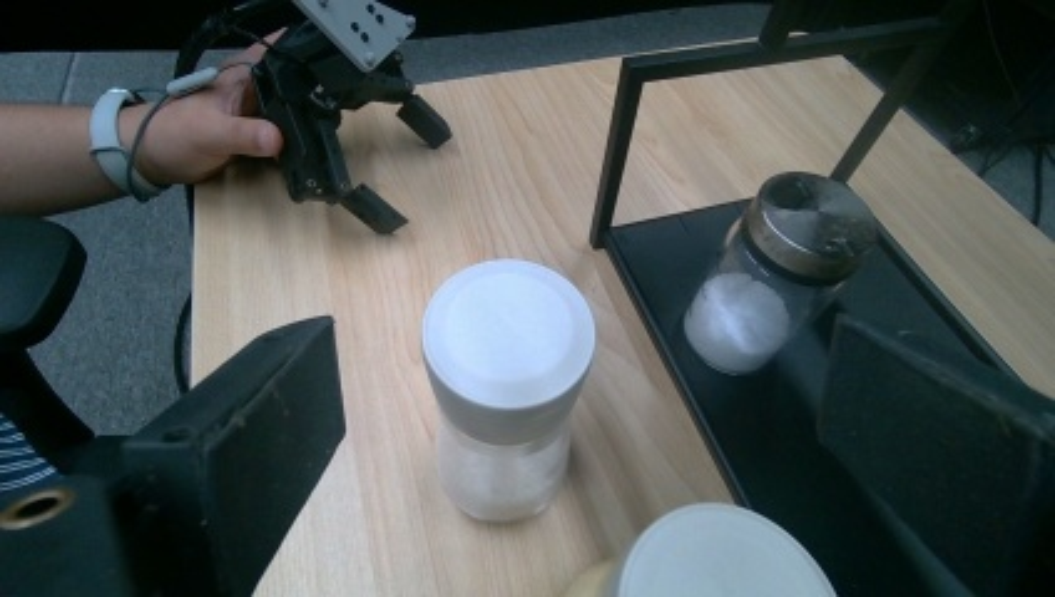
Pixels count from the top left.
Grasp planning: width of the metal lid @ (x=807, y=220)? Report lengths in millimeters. 51 millimeters
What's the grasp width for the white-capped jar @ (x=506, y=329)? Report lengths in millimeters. 45 millimeters
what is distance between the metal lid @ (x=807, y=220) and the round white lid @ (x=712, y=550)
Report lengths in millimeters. 158 millimeters
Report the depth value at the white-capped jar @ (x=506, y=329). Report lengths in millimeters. 171 millimeters
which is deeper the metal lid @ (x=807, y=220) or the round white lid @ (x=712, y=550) The metal lid
